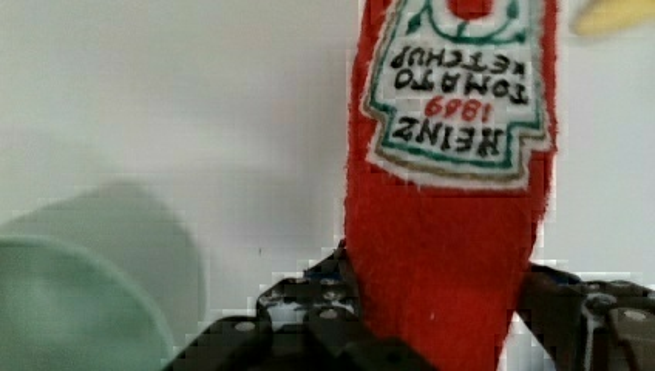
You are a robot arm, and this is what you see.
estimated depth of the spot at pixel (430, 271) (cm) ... 13.9
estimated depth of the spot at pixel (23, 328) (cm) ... 25.8
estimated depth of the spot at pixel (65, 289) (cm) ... 26.0
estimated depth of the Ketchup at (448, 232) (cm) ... 13.9
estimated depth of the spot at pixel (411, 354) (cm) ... 8.5
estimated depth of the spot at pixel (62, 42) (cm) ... 27.8
